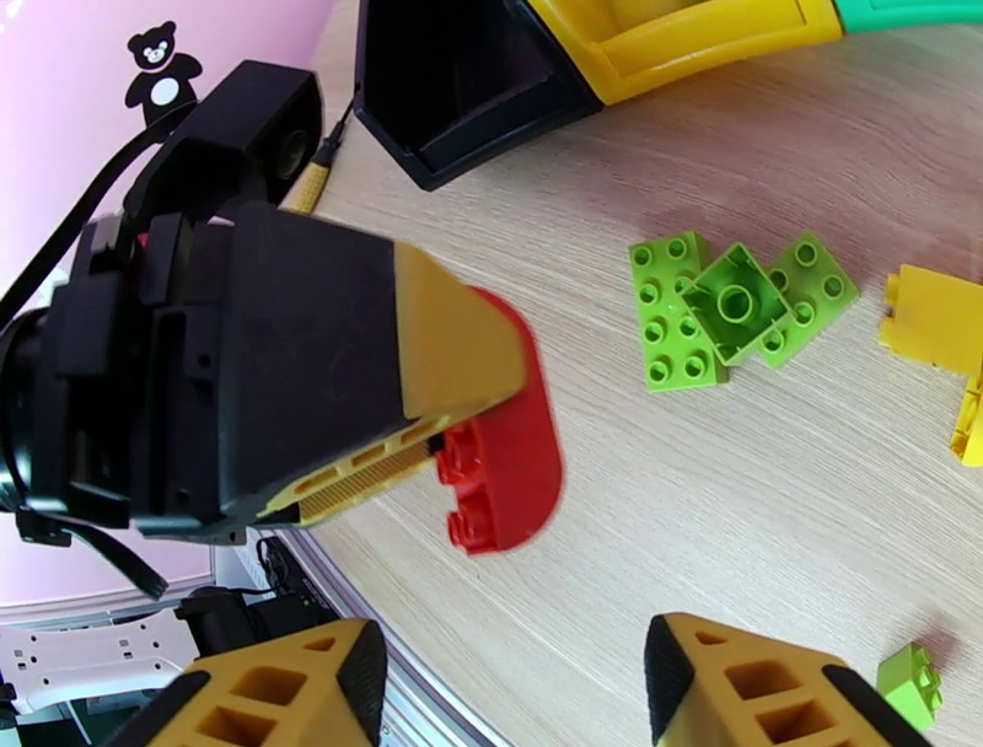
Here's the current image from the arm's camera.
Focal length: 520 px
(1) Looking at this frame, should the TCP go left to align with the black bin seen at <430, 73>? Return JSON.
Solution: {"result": true}
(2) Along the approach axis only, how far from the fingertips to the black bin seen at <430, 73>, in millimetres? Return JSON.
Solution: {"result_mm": 285}
